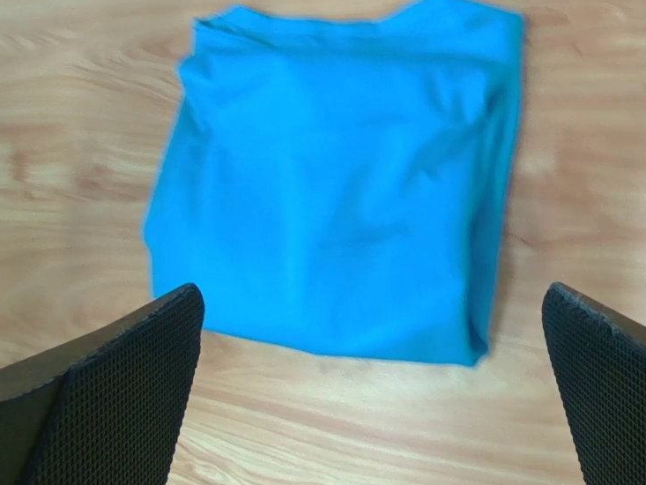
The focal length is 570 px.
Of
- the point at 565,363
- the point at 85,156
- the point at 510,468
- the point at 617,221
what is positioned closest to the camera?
the point at 565,363

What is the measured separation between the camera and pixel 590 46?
0.297m

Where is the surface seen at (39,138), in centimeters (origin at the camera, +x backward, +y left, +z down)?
(-49.1, 23.4, -8.7)

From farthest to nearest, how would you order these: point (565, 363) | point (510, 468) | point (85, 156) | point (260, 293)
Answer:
point (85, 156), point (260, 293), point (510, 468), point (565, 363)

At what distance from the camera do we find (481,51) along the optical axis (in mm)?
313

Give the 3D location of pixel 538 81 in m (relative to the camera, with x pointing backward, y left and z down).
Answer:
(-0.309, -0.123, -0.091)

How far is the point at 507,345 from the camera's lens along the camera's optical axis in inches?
12.34

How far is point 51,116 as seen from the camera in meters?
0.485

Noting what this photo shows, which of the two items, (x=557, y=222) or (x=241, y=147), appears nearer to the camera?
(x=557, y=222)

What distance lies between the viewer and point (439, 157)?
0.306 m

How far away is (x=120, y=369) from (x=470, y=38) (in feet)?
0.917

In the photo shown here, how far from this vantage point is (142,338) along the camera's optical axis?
11.7 centimetres

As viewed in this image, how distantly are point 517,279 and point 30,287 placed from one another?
0.391 m

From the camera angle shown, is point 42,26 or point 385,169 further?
point 42,26

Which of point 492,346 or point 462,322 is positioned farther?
point 492,346

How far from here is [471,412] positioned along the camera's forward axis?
321 millimetres

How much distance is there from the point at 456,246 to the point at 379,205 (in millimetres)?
50

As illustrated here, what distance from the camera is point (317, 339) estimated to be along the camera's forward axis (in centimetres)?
32.7

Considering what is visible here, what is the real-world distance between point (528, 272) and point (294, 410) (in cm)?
17.4

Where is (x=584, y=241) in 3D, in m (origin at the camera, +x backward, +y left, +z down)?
(-0.296, -0.142, -0.001)

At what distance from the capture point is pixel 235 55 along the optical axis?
37.5 cm

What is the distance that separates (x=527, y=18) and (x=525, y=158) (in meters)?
0.081

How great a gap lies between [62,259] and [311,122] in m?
0.254
